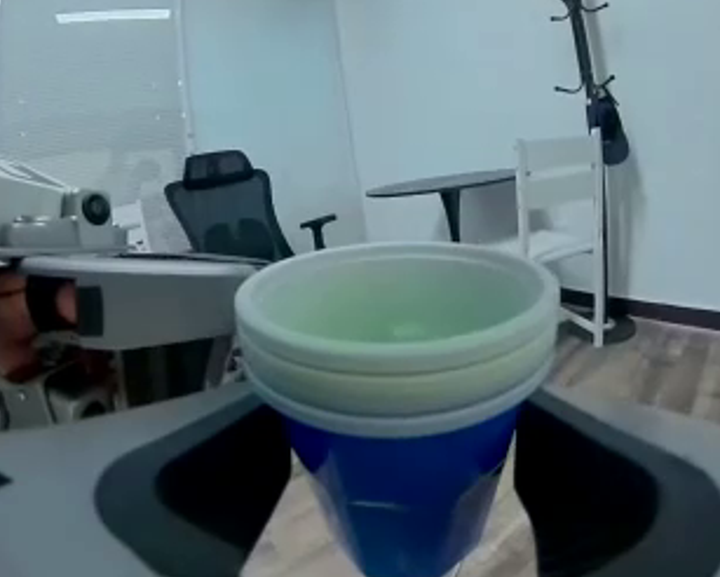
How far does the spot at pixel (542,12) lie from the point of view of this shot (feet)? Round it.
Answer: 4
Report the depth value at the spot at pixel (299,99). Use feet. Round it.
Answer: 7
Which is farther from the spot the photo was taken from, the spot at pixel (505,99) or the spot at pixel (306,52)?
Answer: spot at pixel (306,52)
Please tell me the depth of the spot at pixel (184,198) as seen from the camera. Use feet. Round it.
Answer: 5
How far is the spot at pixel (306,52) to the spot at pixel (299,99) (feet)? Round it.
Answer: 1
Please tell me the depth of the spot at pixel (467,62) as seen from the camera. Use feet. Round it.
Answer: 5
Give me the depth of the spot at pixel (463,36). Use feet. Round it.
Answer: 5
